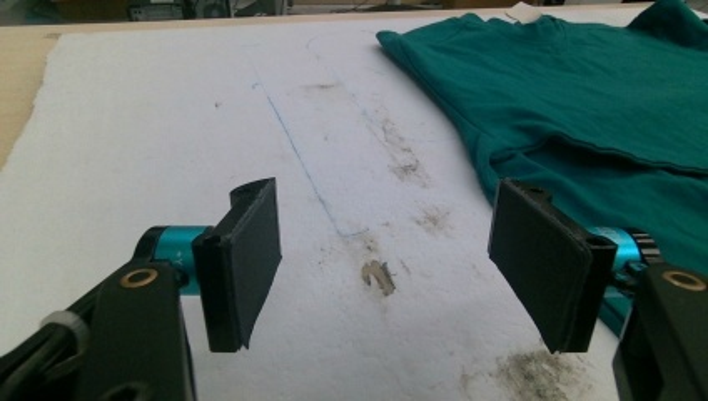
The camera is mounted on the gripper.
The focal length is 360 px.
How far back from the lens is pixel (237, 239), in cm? Around 7.5 cm
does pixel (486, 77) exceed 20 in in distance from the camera No
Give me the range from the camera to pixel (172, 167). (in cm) Around 17.9 cm
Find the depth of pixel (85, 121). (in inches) Around 7.9 in
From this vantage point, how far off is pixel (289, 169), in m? Around 0.186 m
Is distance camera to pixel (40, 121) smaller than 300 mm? Yes
